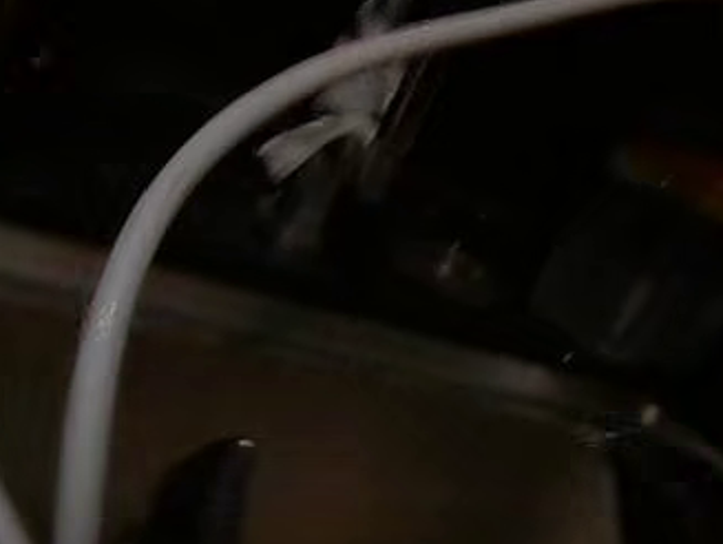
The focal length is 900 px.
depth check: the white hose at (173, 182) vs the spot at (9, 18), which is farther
The spot at (9, 18).
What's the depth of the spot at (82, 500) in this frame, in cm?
23.4 centimetres.
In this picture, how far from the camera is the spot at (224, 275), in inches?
16.8 inches.
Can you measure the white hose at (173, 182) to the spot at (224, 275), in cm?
15.7 centimetres.
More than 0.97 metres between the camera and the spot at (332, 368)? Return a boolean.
False
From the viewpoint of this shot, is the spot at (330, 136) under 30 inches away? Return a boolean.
True
